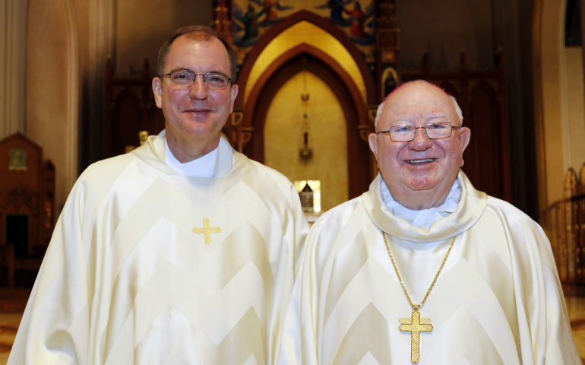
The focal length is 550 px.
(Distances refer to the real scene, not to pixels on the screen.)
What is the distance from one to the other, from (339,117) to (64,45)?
562 cm

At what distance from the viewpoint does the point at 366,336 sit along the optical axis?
7.25 ft

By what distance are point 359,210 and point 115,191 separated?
3.68ft

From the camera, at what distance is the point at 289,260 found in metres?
2.68

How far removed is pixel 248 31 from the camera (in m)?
10.5

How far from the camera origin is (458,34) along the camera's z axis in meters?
12.1

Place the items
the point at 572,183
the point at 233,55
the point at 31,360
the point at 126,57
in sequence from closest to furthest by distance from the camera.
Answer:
the point at 31,360, the point at 233,55, the point at 572,183, the point at 126,57

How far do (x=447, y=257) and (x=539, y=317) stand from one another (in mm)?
403

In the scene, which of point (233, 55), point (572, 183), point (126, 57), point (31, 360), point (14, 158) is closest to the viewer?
point (31, 360)

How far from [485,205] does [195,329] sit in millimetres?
1336

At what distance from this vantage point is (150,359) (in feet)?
7.68

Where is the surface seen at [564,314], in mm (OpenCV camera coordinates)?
(1022, 496, 2082)

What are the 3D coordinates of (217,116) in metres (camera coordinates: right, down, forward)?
(-0.34, -0.30, 2.53)

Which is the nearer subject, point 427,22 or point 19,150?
point 19,150

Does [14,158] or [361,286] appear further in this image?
[14,158]

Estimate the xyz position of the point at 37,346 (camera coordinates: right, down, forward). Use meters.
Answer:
(-1.05, 0.67, 2.27)

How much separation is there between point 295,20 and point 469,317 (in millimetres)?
9180

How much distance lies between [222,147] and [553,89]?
1013 centimetres

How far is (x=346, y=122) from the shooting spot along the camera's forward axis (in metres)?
11.4

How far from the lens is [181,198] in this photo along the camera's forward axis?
260cm

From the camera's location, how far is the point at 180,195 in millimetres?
2607

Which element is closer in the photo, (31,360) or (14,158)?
(31,360)

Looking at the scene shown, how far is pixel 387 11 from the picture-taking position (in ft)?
33.6
